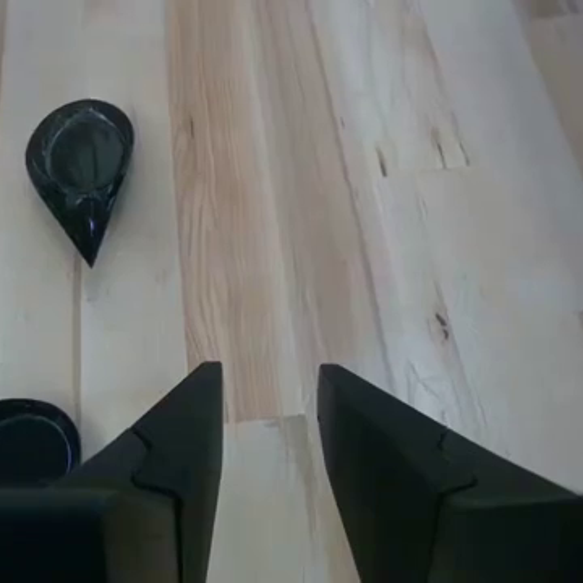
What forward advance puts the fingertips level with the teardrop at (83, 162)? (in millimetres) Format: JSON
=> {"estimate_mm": 147}
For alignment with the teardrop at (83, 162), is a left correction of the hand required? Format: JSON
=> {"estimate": true}
